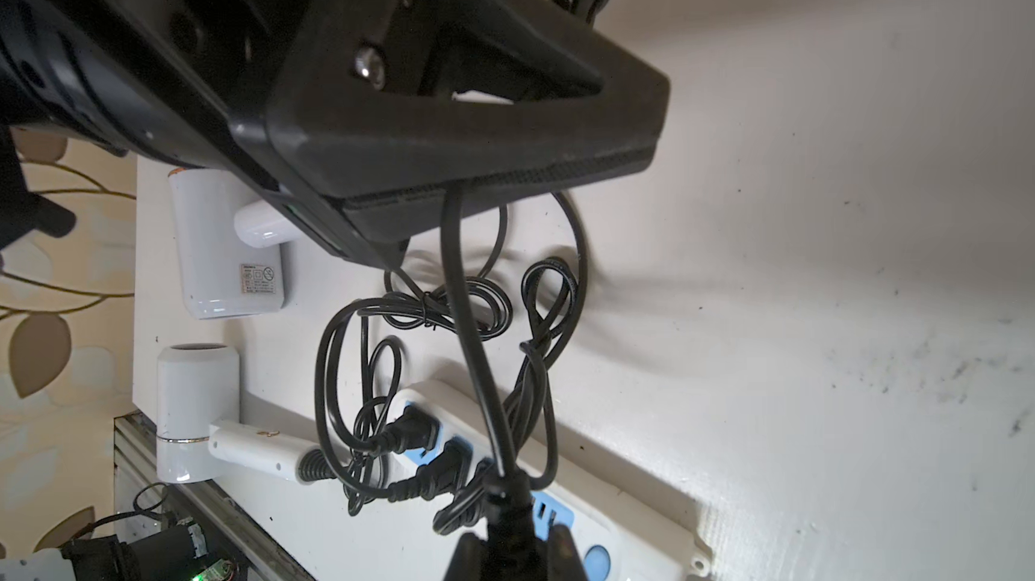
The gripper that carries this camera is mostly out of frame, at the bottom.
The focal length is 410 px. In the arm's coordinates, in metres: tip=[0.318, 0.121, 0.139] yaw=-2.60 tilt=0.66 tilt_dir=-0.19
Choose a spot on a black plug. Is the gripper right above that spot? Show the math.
Black plug: pixel (509, 554)
Where the gripper would land: (507, 557)
Gap right in the picture ≈ 0.003 m
Gap up in the picture ≈ 0.004 m
Picture right, in the arm's axes = (cos(yaw), sin(yaw)) = (cos(-2.60), sin(-2.60)) = (-0.857, -0.516)
Picture up, in the arm's axes = (-sin(yaw), cos(yaw)) = (0.516, -0.857)
Move = gap right · picture right + gap up · picture up = 0.003 · (-0.857, -0.516) + 0.004 · (0.516, -0.857) = (-0.001, -0.005) m
New position = tip + move = (0.318, 0.121) + (-0.001, -0.005) = (0.317, 0.116) m
Distance to move = √((-0.001)² + (-0.005)²) = 0.005 m
Lined up (within 0.02 m)? 0.005 < 0.02, so yes
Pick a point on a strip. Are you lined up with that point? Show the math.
Strip: pixel (626, 572)
Where the gripper would land: (507, 557)
Gap right in the picture ≈ 0.003 m
Gap up in the picture ≈ -0.059 m
Picture right, in the arm's axes = (cos(yaw), sin(yaw)) = (cos(-2.60), sin(-2.60)) = (-0.857, -0.516)
Picture up, in the arm's axes = (-sin(yaw), cos(yaw)) = (0.516, -0.857)
Move = gap right · picture right + gap up · picture up = 0.003 · (-0.857, -0.516) + (-0.059) · (0.516, -0.857) = (-0.033, 0.049) m
New position = tip + move = (0.318, 0.121) + (-0.033, 0.049) = (0.285, 0.170) m
Distance to move = √((-0.033)² + 0.049²) = 0.059 m
Lined up (within 0.02 m)? 0.059 ≥ 0.02, so no
